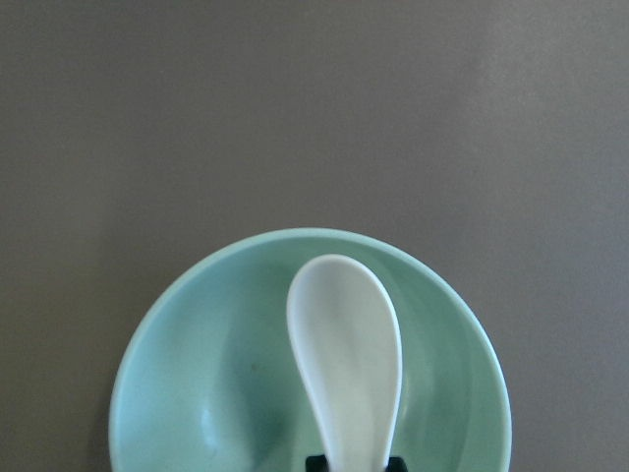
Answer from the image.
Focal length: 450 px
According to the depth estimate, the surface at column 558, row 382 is 0.202 meters from the camera.
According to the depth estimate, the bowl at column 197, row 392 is 0.182 meters from the camera.
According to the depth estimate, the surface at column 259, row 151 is 0.211 meters from the camera.
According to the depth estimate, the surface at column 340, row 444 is 0.144 meters from the camera.
